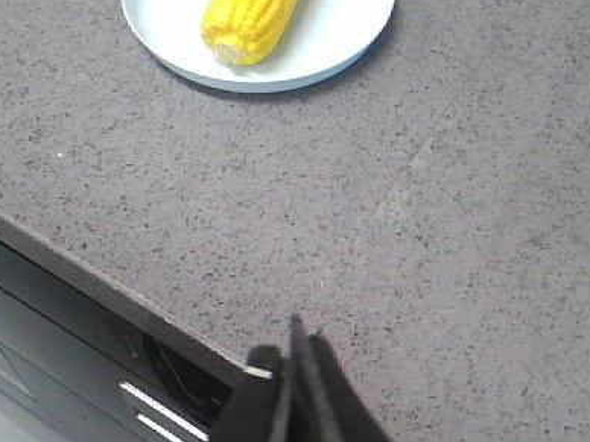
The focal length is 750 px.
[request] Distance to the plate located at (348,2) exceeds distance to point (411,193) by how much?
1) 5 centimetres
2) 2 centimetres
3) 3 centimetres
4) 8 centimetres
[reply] 4
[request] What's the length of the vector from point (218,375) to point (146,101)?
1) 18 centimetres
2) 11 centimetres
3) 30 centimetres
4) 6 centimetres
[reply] 1
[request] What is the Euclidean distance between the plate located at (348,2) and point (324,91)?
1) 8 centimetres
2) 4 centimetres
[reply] 1
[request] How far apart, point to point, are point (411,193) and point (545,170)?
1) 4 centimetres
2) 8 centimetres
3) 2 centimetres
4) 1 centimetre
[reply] 2
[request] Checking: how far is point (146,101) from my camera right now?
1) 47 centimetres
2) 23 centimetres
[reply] 1
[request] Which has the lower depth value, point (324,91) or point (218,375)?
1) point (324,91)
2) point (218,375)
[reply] 2
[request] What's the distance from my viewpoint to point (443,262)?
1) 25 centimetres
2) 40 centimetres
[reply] 2
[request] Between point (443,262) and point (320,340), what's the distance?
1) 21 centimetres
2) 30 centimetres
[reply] 2
